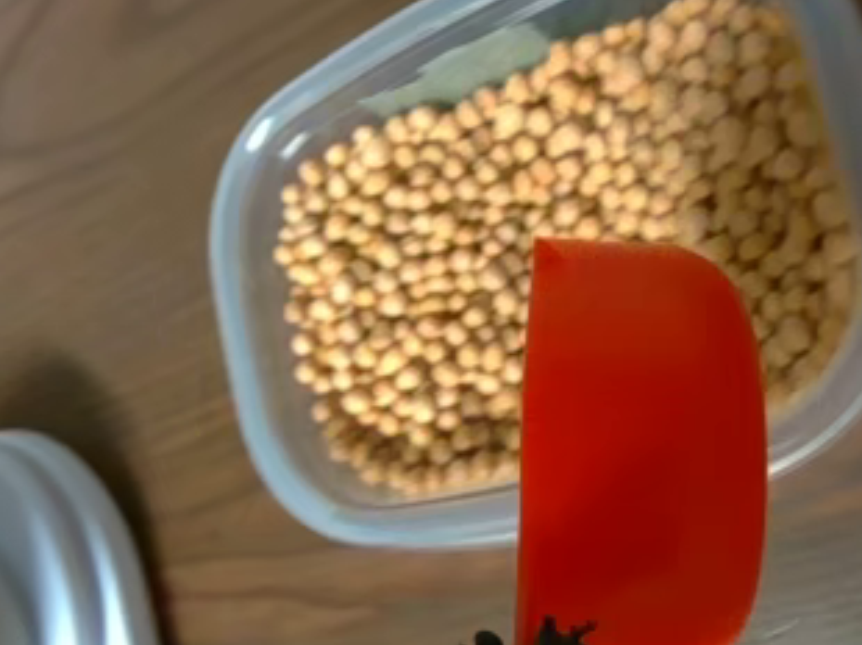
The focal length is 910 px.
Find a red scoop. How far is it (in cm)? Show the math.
Location: (646, 404)
Opposite edges: (520, 481), (762, 488)
Apparent span = √((762 - 520)² + (488 - 481)²) = 242 px
Physical span ≈ 3.0 cm
Depth = focal length × physical span / apparent span = 910 × 3.0 / 242 = 11.3 cm
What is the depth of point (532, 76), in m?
0.213
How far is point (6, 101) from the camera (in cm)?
39.6
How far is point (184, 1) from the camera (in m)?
0.339
